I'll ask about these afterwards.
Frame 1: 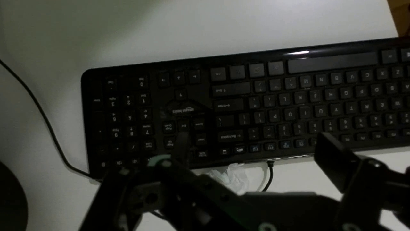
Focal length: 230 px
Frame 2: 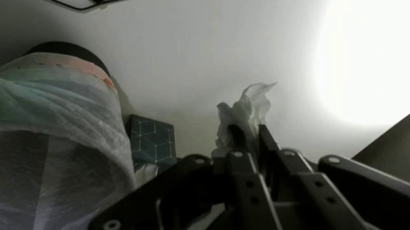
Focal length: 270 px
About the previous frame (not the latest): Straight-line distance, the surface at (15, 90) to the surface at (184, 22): 0.235m.
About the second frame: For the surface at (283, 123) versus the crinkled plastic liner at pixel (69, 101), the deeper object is the surface at (283, 123).
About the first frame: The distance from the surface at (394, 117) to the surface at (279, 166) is 0.152m.
